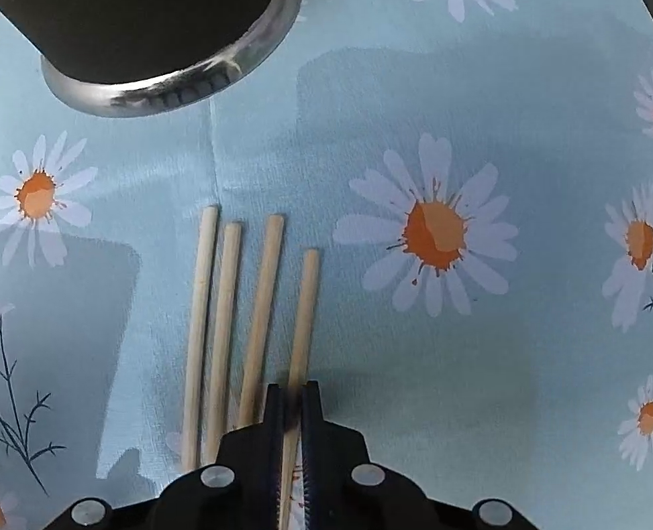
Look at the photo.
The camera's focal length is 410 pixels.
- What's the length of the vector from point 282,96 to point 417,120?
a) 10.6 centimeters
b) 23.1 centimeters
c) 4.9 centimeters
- c
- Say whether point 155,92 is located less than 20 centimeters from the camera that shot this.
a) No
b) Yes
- b
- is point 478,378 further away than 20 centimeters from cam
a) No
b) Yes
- a
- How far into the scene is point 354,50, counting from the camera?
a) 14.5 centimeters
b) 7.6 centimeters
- a
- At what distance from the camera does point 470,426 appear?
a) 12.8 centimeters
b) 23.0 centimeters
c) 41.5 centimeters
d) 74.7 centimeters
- a
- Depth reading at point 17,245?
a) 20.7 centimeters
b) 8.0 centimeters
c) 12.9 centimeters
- c
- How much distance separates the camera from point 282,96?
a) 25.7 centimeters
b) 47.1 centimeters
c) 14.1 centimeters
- c
